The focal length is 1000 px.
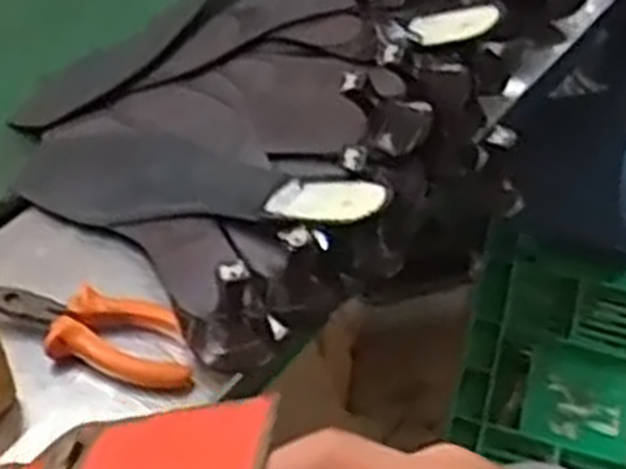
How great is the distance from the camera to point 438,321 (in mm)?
1384

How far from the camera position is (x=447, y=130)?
68.4cm

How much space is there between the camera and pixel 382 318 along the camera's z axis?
137.9 centimetres

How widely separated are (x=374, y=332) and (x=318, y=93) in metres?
0.758

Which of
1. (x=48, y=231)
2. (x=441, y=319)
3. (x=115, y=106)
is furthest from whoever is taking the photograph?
(x=441, y=319)

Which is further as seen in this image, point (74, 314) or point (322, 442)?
point (74, 314)

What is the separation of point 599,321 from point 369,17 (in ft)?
1.245

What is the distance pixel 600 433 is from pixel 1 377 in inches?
19.85

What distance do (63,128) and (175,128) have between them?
8.3cm

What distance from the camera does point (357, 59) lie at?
684mm

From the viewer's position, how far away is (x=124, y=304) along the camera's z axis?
0.581m

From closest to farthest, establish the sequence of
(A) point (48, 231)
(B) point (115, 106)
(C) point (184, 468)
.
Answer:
(C) point (184, 468) → (A) point (48, 231) → (B) point (115, 106)

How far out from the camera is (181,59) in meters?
0.744

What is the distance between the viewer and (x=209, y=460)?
0.745 feet

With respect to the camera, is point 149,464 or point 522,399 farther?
point 522,399

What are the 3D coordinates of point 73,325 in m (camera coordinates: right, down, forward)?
(-0.137, 0.052, 0.568)

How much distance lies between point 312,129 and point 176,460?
448 mm

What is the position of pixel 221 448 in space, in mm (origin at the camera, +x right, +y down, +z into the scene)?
(-21, 49, 227)

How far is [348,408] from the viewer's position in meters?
1.466

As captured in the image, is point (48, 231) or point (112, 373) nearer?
point (112, 373)

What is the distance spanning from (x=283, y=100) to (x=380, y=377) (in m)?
0.831

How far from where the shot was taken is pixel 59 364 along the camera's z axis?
56.3cm

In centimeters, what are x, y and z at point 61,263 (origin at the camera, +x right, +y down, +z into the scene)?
(-15.8, 1.8, 62.5)
